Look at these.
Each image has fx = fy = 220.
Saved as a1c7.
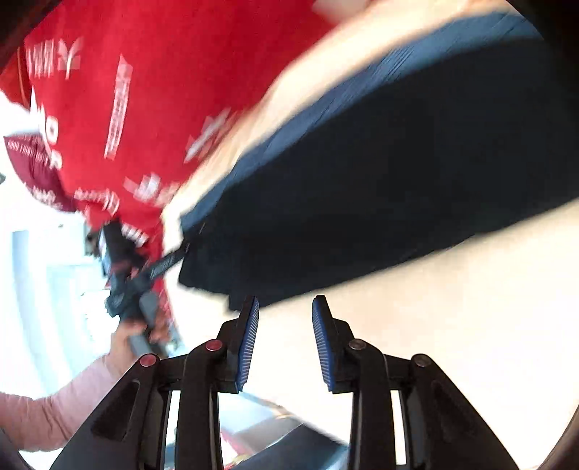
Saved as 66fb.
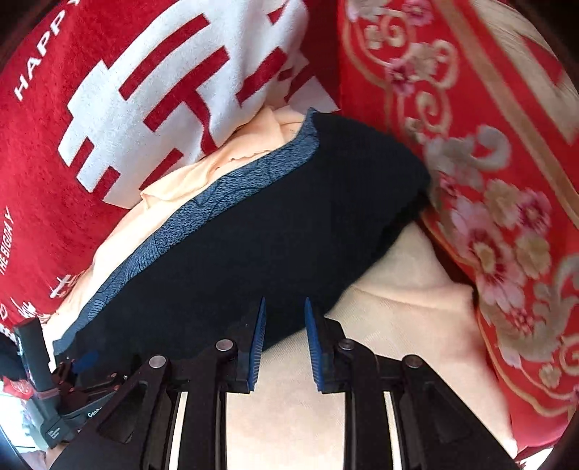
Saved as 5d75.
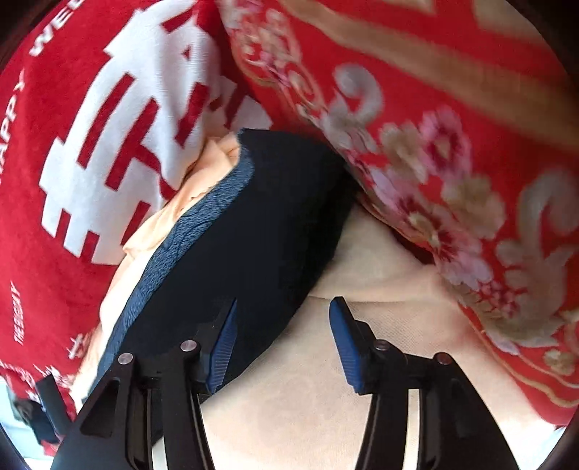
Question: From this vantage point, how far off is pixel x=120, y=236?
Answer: Roughly 8.8 inches.

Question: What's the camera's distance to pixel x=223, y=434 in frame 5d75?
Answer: 5.7 inches.

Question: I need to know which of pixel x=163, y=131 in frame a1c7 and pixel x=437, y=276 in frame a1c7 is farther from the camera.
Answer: It would be pixel x=163, y=131 in frame a1c7.

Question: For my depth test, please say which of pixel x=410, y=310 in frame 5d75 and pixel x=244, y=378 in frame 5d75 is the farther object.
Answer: Pixel x=244, y=378 in frame 5d75, I'd say.

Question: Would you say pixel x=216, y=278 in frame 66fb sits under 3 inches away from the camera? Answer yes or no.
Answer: no

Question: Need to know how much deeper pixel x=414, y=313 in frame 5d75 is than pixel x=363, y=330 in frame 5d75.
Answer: Pixel x=414, y=313 in frame 5d75 is 1.1 inches farther back.

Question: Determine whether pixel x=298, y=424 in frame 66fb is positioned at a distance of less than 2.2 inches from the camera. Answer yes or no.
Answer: no

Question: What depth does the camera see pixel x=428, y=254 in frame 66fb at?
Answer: Roughly 5.1 inches.

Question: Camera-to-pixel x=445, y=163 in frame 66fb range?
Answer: Looks like 3.0 inches.

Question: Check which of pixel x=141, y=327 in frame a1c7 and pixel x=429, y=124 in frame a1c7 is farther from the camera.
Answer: I'd go with pixel x=141, y=327 in frame a1c7.

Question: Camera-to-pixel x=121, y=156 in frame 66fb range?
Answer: Its depth is about 6.7 inches.

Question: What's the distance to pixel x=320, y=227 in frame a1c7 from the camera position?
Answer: The depth is 8.6 inches.

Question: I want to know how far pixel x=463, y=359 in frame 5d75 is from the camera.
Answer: Around 3.6 inches.

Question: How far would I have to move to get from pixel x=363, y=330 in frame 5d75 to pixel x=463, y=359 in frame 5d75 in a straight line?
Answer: They're about 3.2 inches apart.

